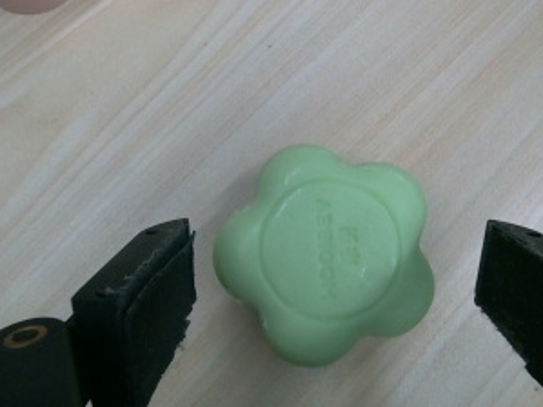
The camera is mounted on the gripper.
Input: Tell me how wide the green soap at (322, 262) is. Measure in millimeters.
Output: 60 mm
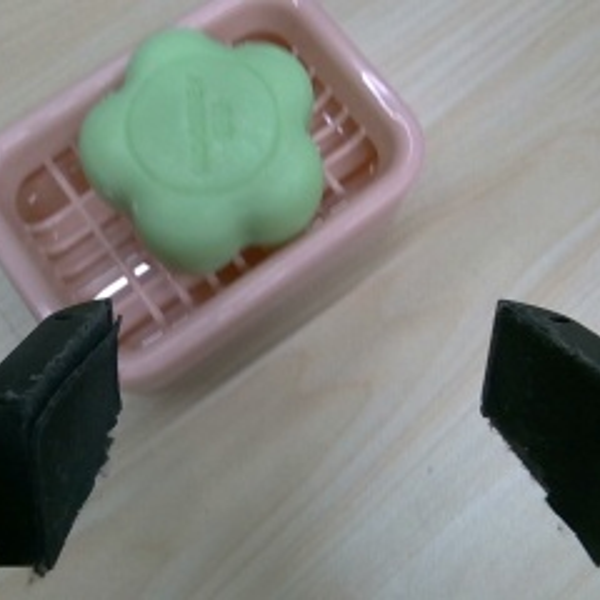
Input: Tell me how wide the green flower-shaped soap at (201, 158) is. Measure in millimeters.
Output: 63 mm
